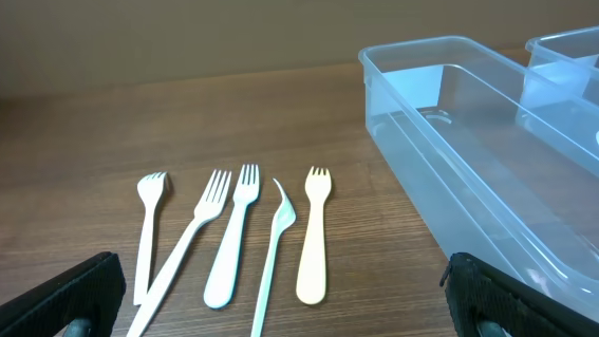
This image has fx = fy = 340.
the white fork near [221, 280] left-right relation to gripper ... Left.
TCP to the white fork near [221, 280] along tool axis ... 12.8 centimeters.
